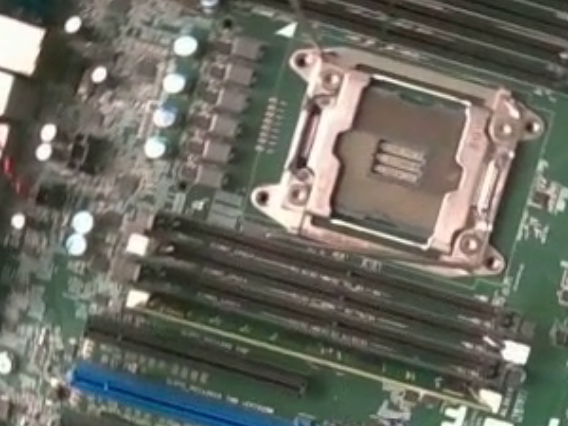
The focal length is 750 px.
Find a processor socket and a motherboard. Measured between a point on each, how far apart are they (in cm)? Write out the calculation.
Processor socket: pixel (404, 148), depth ≈ 29.5 cm
Motherboard: pixel (341, 177), depth ≈ 29.5 cm
Difference in the image plane ≈ 2.7 cm
Depth difference = 29.5 − 29.5 = 0.0 cm
Straight-line distance = √(difference in the image plane² + depth difference²) = √(2.7² + 0.0²) = 2.7 cm
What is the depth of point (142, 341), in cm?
29.1
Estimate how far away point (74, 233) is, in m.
0.299
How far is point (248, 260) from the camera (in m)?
0.298
